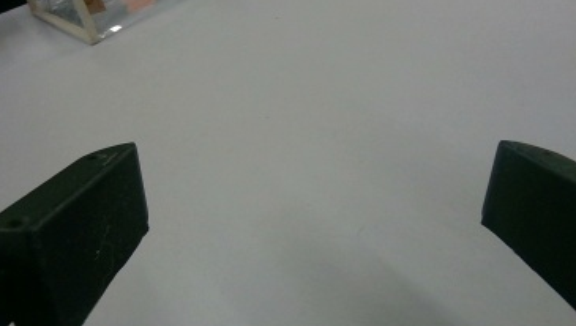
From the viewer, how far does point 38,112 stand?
28.9 cm

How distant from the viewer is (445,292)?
0.430 ft

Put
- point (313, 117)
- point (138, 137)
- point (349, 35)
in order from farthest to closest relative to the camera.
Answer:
point (349, 35), point (138, 137), point (313, 117)

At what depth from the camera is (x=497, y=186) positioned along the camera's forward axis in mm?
85

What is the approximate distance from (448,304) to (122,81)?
0.29m

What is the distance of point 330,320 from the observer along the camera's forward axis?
13.2 centimetres

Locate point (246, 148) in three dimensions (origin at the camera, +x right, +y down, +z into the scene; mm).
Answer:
(-25, -9, 209)

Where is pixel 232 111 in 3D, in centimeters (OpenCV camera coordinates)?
(-3.8, -3.6, 23.8)

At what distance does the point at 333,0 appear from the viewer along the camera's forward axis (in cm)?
33.0

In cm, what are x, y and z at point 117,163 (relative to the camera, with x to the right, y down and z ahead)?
(-3.8, 0.0, 7.7)

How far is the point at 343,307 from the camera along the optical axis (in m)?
0.14

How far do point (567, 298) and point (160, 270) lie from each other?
0.15m

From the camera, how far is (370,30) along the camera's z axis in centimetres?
27.8

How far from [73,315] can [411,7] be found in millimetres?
317

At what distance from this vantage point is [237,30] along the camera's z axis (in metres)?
0.32

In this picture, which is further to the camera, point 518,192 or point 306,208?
point 306,208

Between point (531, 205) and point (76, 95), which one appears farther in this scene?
point (76, 95)

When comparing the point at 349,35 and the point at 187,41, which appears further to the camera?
the point at 187,41

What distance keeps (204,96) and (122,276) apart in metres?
0.14

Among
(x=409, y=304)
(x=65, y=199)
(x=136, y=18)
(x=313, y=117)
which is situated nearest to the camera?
(x=65, y=199)

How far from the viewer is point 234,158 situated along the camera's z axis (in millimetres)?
205

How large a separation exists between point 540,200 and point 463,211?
83 millimetres

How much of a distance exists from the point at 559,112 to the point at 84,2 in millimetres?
413
